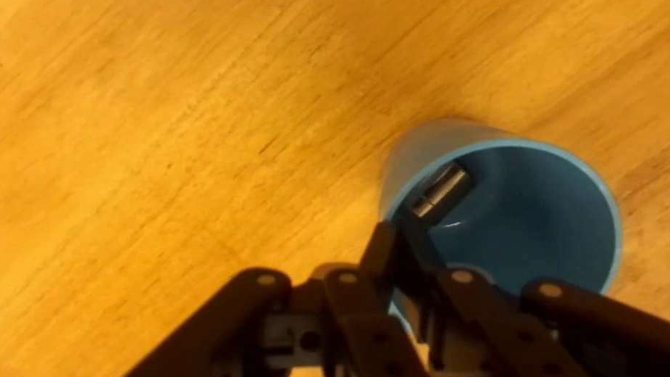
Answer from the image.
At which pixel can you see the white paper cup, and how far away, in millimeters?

Can't see any white paper cup.

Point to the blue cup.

(x=547, y=218)

